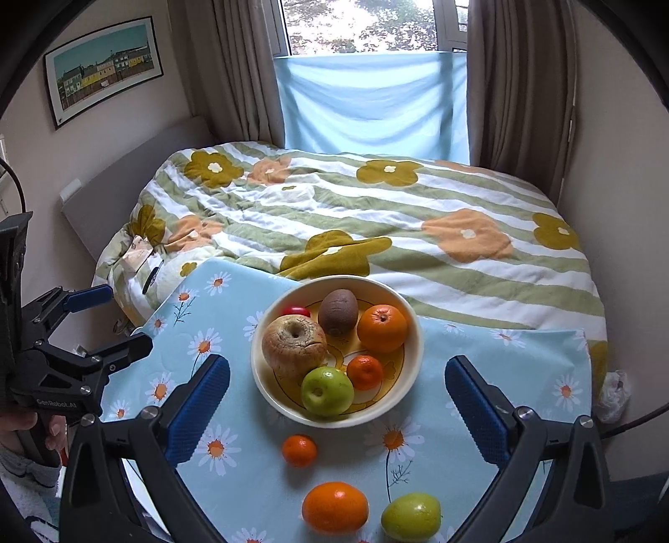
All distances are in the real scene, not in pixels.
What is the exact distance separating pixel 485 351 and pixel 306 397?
0.735 ft

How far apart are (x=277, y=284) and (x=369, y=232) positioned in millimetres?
433

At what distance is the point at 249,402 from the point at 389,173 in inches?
37.72

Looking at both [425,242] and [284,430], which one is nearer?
[284,430]

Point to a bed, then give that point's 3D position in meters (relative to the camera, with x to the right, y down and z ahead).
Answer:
[418, 233], at (0.243, -0.152, 0.716)

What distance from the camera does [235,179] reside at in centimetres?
111.5

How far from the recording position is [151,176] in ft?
3.35

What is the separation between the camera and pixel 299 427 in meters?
0.25

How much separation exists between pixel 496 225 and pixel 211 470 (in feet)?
3.00

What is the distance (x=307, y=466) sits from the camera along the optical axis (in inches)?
8.67

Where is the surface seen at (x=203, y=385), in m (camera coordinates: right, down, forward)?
(-0.051, 0.038, 0.084)

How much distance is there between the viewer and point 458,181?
2.873 ft

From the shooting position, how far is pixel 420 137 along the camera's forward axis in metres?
1.21

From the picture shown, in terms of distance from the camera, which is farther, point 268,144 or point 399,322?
point 268,144

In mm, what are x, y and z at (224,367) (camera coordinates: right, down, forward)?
(-51, 37, 106)

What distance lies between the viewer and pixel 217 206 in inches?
39.25

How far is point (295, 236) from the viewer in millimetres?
792

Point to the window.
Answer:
[359, 25]

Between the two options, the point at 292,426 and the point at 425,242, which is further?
the point at 425,242
